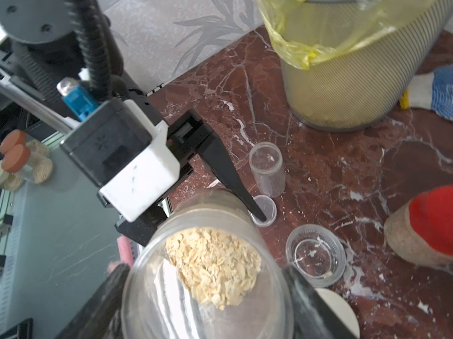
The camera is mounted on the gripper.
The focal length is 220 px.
Looking at the jar at <25, 163>, how wide is it?
Options: 8 centimetres | 16 centimetres
8 centimetres
What's the camera's distance to the jar at <25, 163>?
Options: 268 centimetres | 169 centimetres | 67 centimetres | 107 centimetres
67 centimetres
